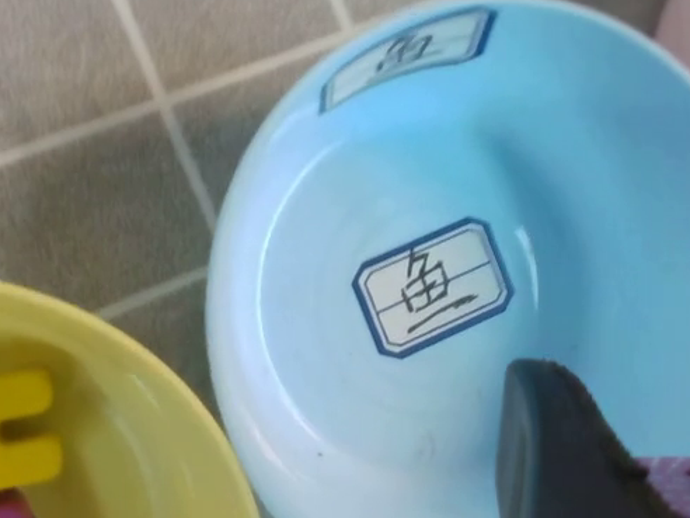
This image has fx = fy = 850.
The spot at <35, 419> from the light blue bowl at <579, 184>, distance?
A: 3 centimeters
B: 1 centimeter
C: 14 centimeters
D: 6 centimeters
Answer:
C
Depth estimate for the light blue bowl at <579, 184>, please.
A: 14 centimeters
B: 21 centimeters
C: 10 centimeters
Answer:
B
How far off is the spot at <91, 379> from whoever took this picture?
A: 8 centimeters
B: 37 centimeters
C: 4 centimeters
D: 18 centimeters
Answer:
D
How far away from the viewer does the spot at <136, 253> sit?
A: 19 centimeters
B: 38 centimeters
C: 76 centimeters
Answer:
A
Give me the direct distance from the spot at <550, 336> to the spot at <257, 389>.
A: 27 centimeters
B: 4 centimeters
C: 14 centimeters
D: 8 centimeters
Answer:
D
